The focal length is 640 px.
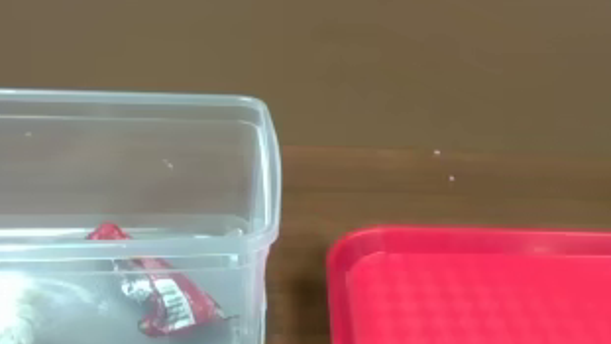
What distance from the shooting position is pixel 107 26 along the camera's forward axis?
57.1 cm

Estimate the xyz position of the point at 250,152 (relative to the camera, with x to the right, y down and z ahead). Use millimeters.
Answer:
(-34, -12, 422)

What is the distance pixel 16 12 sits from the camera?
22.24 inches

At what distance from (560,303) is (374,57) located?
28.2cm

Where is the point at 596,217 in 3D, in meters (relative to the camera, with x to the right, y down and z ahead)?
(0.244, 0.037, 0.509)

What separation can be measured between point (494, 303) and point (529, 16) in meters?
0.291

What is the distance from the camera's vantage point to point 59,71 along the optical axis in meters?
0.588

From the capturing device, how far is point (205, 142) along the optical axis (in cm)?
42.8

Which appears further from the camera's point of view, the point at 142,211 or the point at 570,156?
the point at 570,156

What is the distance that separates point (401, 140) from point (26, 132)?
1.078 feet

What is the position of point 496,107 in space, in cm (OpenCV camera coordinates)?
(18.4, -6.2, 60.1)

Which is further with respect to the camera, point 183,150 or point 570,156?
point 570,156

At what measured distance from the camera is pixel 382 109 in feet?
1.977

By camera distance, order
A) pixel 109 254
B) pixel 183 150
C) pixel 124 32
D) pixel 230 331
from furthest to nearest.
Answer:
pixel 124 32
pixel 183 150
pixel 230 331
pixel 109 254

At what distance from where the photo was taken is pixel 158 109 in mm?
418

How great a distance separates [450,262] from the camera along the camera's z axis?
437 mm

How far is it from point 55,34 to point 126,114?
0.197 m

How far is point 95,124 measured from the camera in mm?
423

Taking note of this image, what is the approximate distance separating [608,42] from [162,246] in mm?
482

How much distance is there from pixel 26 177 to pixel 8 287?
16.3 cm

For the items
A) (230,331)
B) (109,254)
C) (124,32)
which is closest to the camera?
(109,254)

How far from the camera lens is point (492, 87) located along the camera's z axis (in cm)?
59.2

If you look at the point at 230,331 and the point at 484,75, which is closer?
the point at 230,331
